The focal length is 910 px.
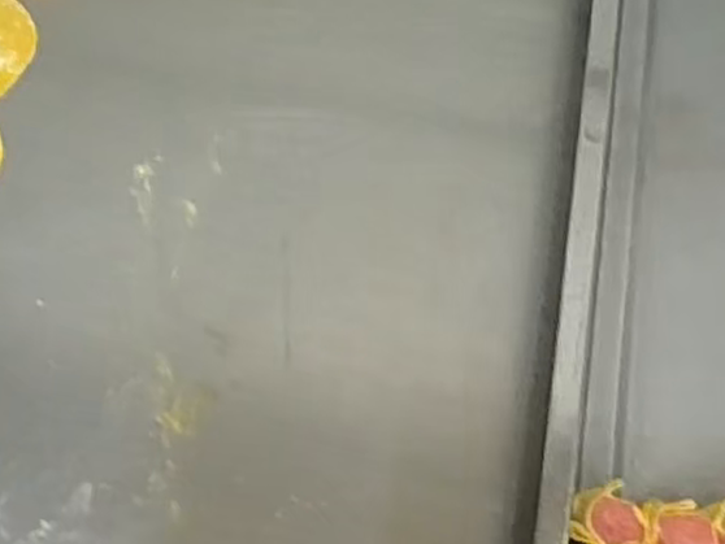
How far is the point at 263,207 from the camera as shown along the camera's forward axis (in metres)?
0.54

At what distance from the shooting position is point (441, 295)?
1.746 ft

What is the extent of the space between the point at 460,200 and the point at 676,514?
0.680 ft

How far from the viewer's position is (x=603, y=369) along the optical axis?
523mm

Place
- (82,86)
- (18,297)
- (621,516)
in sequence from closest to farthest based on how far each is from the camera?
1. (621,516)
2. (18,297)
3. (82,86)

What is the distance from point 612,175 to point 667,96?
7.5 centimetres

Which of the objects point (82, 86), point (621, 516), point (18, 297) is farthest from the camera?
point (82, 86)

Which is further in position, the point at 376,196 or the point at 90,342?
the point at 376,196

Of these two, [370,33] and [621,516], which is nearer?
[621,516]

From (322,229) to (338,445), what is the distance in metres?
0.13

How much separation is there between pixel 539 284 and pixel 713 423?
11.6 cm

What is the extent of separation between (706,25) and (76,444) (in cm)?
48.0

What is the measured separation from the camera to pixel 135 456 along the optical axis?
18.92 inches

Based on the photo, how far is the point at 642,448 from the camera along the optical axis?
50.4 cm

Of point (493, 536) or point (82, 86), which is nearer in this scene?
point (493, 536)

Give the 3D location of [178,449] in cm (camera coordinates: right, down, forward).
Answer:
(-9.9, 9.5, 48.5)

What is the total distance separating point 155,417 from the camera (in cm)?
48.8

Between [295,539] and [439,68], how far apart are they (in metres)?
0.31

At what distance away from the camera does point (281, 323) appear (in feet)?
1.70

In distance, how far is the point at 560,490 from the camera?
1.468 ft

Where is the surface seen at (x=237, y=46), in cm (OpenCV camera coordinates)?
(-8.3, -14.9, 59.3)

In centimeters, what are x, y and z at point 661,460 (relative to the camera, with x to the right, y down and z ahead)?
(15.6, 9.9, 50.1)

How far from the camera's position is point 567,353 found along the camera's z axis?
1.548 feet
